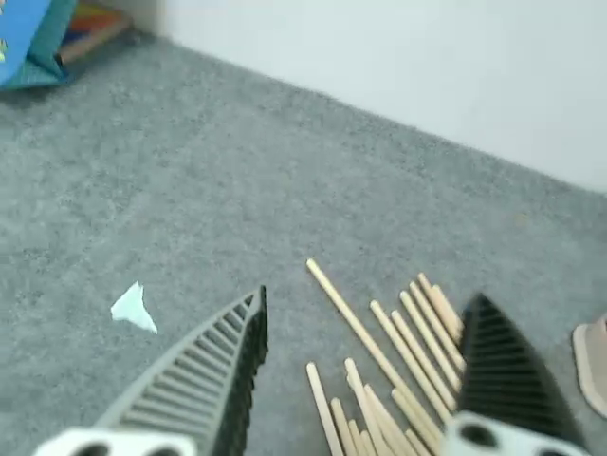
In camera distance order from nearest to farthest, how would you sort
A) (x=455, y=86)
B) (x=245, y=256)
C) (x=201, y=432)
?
(x=201, y=432) < (x=245, y=256) < (x=455, y=86)

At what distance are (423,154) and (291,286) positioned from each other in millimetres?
231

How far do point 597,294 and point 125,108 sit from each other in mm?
438

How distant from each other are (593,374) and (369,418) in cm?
16.7

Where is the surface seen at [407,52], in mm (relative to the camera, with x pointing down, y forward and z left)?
(-179, 437, -107)

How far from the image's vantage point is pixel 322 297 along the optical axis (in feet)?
0.97

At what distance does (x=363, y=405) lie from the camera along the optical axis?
0.808 ft

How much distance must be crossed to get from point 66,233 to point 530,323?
33.7 cm

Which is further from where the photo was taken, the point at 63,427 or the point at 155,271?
the point at 155,271

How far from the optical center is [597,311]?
0.34m

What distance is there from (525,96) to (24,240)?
1.495ft

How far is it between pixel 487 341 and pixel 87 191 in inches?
11.76

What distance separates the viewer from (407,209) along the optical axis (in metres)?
0.38

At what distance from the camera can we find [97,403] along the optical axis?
222 millimetres

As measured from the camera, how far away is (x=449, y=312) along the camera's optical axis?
1.008ft

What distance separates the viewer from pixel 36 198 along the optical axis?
0.30 meters

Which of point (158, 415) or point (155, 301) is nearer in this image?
point (158, 415)

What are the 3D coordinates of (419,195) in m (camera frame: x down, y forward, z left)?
(-0.031, 0.397, -0.109)

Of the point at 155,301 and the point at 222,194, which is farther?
the point at 222,194

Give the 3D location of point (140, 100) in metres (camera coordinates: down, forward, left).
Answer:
(-0.120, 0.402, 0.150)

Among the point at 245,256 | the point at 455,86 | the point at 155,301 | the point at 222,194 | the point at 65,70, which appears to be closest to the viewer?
the point at 155,301

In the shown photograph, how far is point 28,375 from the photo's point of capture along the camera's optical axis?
0.22 meters

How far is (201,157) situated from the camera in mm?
367
